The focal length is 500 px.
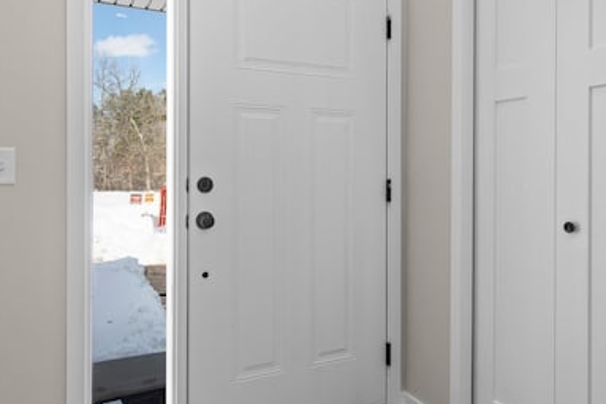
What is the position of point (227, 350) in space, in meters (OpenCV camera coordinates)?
(-0.30, 0.60, 2.06)

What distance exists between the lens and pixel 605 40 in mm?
1527

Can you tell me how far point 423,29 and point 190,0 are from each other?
1037 millimetres

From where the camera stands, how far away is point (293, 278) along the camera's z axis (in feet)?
7.16

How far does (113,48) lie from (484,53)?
7.78 ft

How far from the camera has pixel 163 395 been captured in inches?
99.3

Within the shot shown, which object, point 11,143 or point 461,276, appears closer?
point 11,143

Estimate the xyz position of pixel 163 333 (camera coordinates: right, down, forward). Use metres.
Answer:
(-0.87, 0.82, 3.21)

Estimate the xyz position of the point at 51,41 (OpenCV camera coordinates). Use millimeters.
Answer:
(-862, -550, 1746)

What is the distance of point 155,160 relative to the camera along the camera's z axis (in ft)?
10.9

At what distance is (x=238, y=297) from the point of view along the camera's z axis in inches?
82.0

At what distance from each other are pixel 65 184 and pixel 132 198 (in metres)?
1.50

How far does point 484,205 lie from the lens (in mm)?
2020

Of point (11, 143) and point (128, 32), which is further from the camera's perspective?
point (128, 32)

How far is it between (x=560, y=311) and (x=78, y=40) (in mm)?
1912

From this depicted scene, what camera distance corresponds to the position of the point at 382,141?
92.6 inches

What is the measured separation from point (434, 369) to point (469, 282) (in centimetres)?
46

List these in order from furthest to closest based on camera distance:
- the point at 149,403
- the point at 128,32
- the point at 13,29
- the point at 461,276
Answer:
the point at 128,32 → the point at 149,403 → the point at 461,276 → the point at 13,29

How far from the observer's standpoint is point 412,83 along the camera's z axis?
2.35 meters

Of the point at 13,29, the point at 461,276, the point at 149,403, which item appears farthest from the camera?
the point at 149,403

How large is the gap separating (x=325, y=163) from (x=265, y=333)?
2.53 ft

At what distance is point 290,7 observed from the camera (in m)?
2.13

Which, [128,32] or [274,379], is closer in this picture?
[274,379]
